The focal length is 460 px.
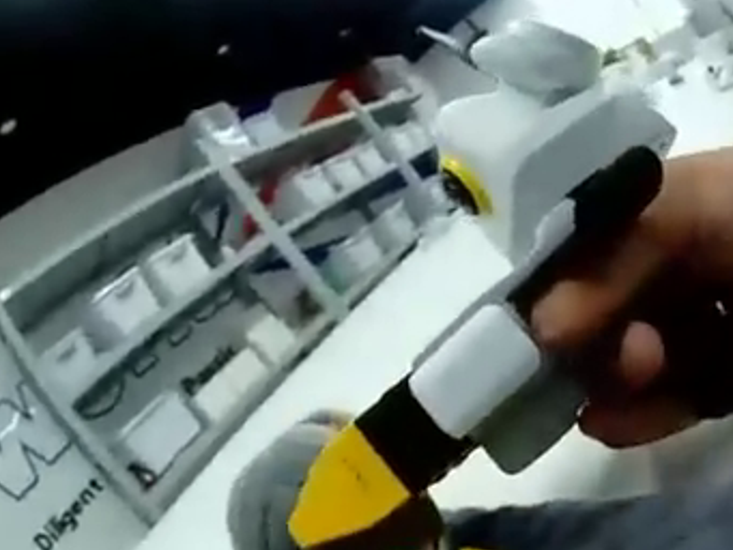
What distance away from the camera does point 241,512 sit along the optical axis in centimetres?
13.6

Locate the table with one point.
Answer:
(381, 331)

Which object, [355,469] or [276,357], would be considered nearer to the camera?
[355,469]

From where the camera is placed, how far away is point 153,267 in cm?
208.6

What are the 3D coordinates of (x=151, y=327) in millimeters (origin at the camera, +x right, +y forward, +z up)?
(-994, 1929, -203)

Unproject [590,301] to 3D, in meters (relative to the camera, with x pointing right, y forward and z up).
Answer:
(0.053, 0.100, -0.005)

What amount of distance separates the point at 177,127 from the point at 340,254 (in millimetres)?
1770

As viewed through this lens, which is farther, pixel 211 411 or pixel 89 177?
pixel 89 177

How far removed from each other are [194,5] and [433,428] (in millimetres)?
3118

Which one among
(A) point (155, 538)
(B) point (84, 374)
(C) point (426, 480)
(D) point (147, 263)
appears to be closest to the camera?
(C) point (426, 480)

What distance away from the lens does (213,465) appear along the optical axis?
2.639 ft

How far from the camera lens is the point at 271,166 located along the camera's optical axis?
3.336 metres

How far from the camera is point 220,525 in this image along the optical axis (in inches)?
17.93

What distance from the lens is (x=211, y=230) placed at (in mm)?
3141

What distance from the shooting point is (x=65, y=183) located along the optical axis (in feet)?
8.594

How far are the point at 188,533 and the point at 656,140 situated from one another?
65.6cm

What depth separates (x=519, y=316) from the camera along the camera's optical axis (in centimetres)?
10.6

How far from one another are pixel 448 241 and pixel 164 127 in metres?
3.010
